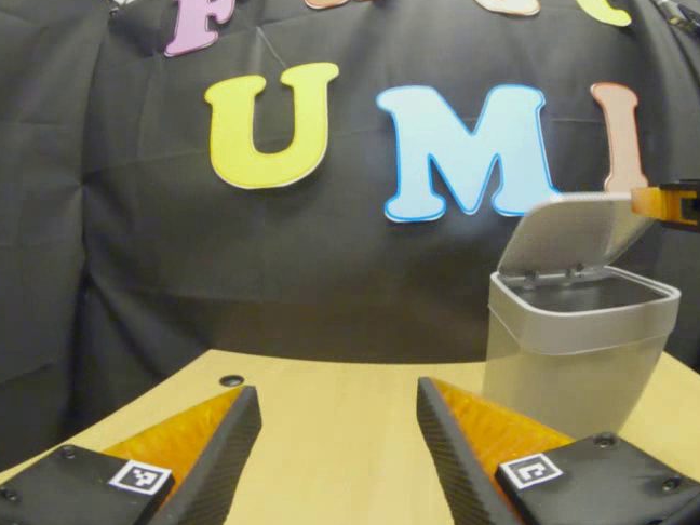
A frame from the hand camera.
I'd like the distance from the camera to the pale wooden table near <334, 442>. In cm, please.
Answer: Somewhere near 35.9 cm.
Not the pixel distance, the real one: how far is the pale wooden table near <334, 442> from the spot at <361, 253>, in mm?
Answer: Close to 305 mm.
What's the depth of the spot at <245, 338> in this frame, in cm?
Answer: Its depth is about 57.8 cm.
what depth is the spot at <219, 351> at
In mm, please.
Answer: Looks like 592 mm.
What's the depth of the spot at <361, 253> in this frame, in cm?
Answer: About 51.9 cm from the camera.
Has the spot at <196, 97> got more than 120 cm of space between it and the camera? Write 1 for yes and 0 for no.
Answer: 0
